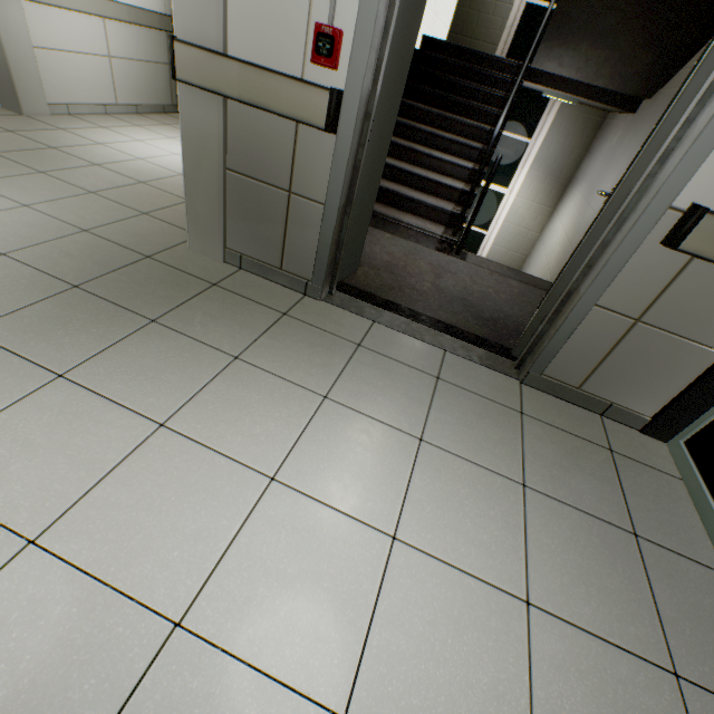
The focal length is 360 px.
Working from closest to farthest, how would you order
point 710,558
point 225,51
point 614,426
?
point 710,558, point 225,51, point 614,426

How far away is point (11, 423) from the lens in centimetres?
129

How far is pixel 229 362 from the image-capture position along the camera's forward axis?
178 cm

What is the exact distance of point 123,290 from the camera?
2010 mm

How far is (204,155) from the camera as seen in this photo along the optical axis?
2109 mm

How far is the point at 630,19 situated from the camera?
357 cm

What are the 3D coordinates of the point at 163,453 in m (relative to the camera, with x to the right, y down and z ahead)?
(-0.73, 0.36, 1.34)

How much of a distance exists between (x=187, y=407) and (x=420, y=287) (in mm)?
2035

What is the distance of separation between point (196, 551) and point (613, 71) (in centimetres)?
616

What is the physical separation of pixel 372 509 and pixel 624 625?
0.96 m

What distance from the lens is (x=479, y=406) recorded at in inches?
77.5

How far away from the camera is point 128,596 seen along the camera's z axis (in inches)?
39.4

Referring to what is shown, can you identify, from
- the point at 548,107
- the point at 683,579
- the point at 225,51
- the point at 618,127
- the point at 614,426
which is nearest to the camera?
the point at 683,579

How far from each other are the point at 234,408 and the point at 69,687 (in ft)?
3.04

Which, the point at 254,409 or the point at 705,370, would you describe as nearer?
the point at 254,409

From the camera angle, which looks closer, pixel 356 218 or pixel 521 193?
pixel 356 218

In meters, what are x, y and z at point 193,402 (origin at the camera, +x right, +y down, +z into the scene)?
(-0.71, 0.20, 1.55)

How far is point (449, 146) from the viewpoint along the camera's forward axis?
4.16m

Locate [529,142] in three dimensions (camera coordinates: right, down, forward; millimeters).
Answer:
(3210, -3999, 6648)

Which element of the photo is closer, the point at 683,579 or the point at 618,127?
the point at 683,579

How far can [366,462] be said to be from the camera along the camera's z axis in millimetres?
1521

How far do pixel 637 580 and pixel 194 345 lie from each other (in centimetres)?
218

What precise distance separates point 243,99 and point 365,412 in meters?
1.72
